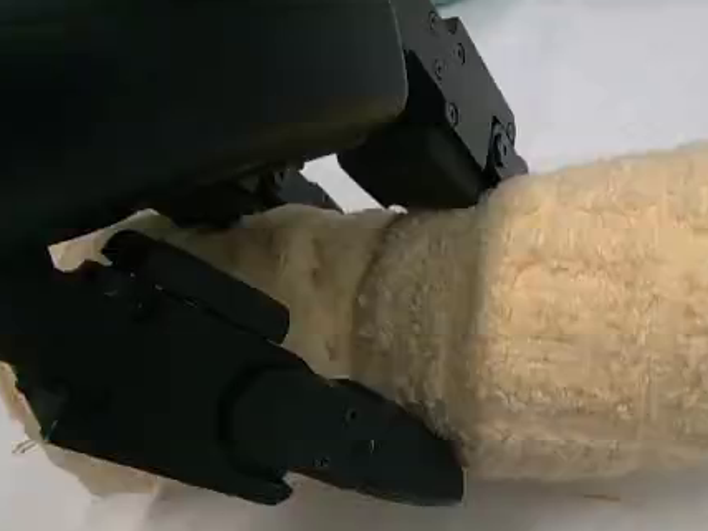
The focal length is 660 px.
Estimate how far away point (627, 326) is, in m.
0.113
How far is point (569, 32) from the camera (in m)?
0.248
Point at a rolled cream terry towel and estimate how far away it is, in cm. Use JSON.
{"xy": [607, 315], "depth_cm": 11.4}
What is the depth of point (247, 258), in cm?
12.7
